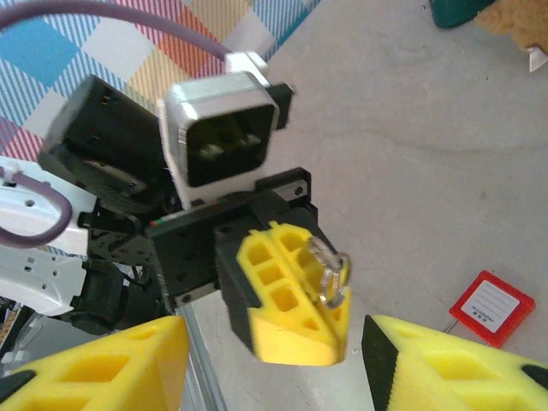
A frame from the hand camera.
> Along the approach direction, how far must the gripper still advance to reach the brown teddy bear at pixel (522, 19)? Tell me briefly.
Around 271 millimeters forward.
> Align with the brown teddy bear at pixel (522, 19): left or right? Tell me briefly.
Right for the brown teddy bear at pixel (522, 19).
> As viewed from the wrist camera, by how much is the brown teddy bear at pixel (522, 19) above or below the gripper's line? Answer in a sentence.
Jog 91 millimeters up.
